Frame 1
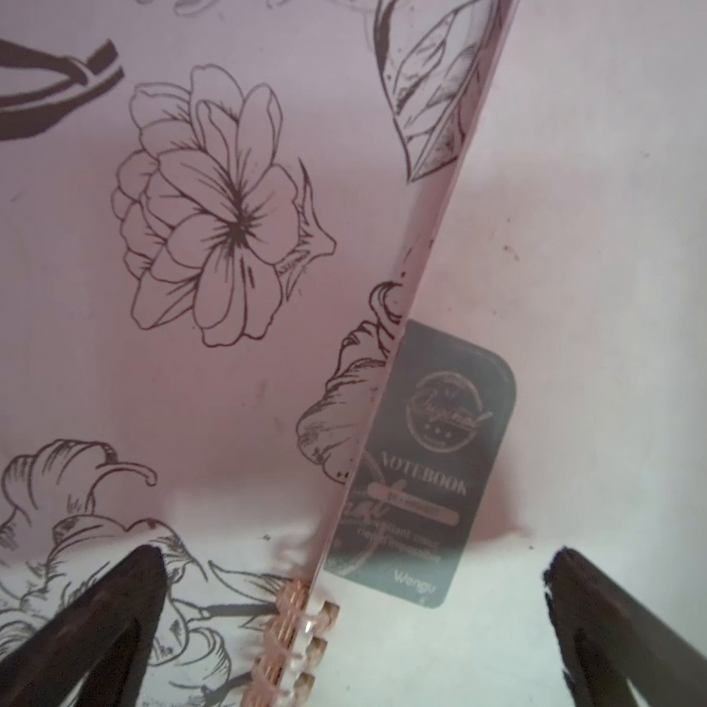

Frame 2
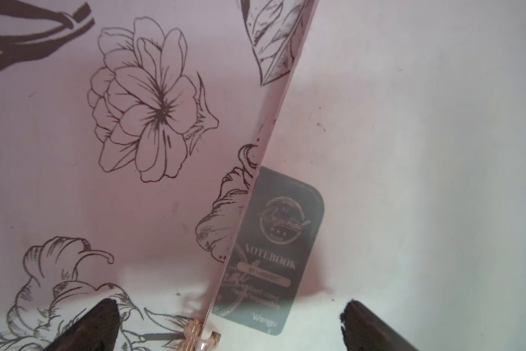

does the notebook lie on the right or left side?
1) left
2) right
1
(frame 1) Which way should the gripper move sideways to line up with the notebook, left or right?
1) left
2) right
1
